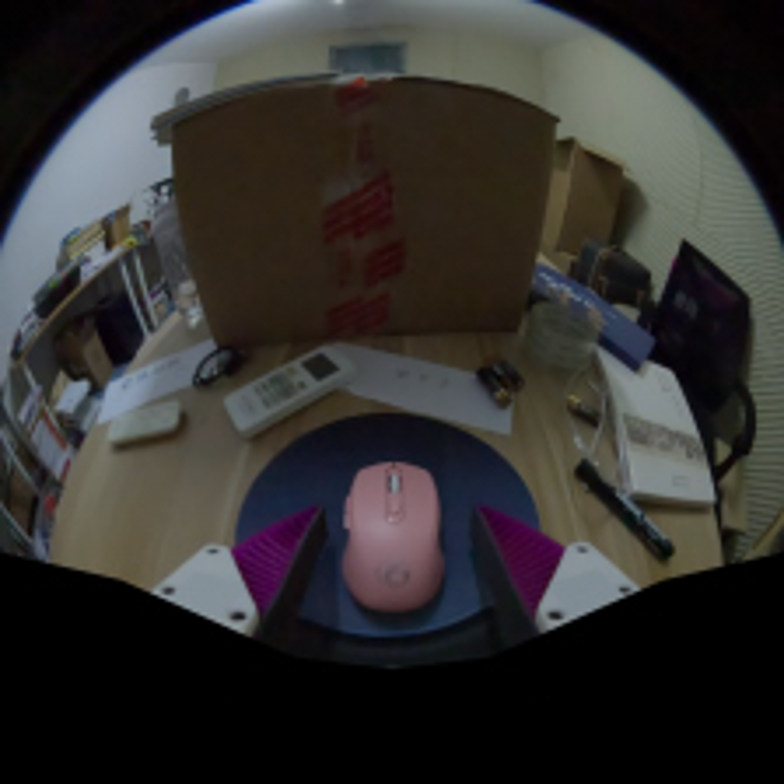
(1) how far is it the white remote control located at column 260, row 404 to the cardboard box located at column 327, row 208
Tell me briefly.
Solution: Somewhere around 0.201 meters.
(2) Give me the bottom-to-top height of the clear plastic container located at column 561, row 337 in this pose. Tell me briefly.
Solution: It stands 0.052 meters high.
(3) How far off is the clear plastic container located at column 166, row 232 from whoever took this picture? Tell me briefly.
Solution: Looks like 0.300 meters.
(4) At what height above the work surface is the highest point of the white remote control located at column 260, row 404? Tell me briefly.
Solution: It reaches 0.019 meters.
